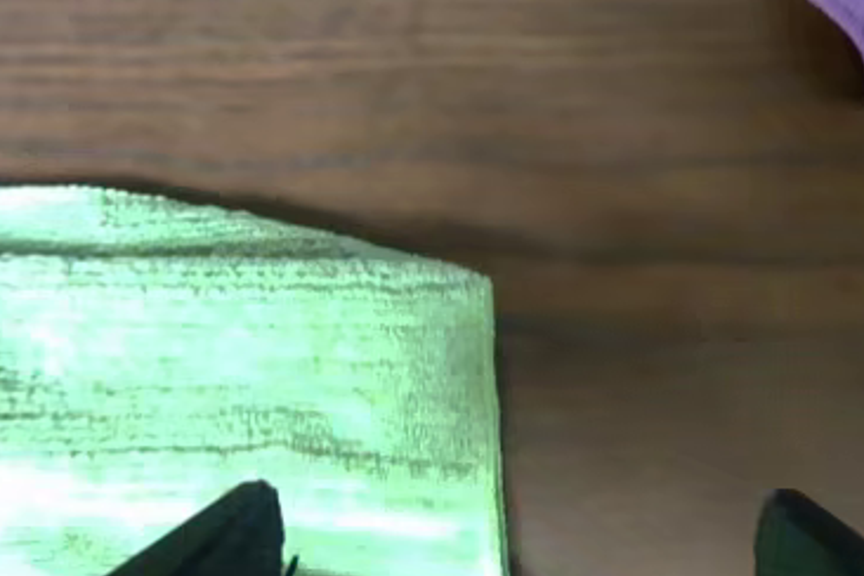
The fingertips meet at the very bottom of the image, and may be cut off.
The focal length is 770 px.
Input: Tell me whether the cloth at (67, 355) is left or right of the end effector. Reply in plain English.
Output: To line up with the cloth at (67, 355), the gripper must shift left.
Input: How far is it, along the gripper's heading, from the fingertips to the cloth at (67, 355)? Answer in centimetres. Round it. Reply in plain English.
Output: Measured along the approach axis, the fingertips are short of the cloth at (67, 355) by 9cm.
